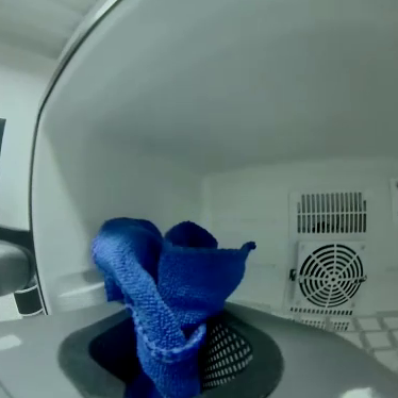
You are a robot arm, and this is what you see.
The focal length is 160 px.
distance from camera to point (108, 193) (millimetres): 108
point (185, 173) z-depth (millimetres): 203
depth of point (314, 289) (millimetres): 159
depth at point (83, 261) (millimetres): 85
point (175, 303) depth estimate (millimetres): 60
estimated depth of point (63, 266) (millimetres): 72
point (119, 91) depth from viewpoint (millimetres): 66
